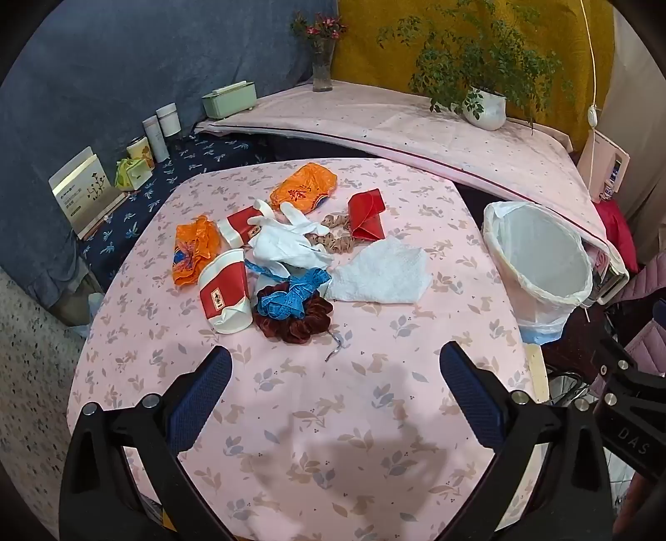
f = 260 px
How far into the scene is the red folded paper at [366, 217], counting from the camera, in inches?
13.5 in

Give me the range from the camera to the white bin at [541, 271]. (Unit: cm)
44.5 cm

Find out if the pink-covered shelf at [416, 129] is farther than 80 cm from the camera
no

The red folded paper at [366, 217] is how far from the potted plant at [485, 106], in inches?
26.9 in

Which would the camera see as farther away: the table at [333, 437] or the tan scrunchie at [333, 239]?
the tan scrunchie

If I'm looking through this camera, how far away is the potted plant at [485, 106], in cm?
59.3 cm

